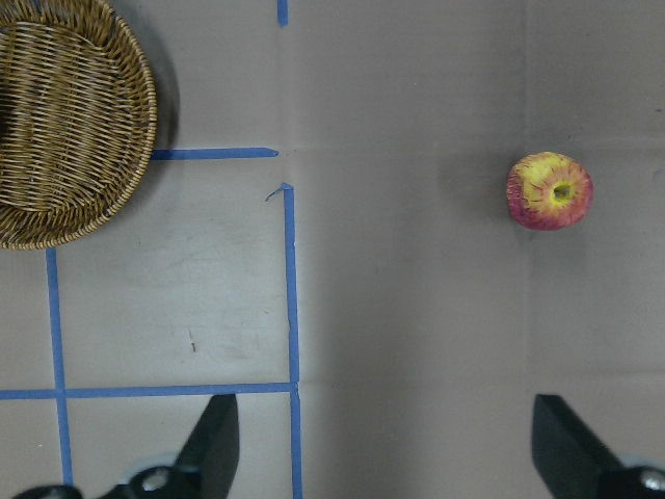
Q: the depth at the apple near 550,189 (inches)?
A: 16.6 inches
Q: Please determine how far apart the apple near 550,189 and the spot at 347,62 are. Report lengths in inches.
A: 8.7 inches
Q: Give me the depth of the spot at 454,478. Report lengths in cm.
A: 51.6 centimeters
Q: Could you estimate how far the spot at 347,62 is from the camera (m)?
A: 0.467 meters
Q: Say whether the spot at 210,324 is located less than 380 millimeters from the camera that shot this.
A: no
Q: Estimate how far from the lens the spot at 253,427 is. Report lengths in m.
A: 0.505 meters
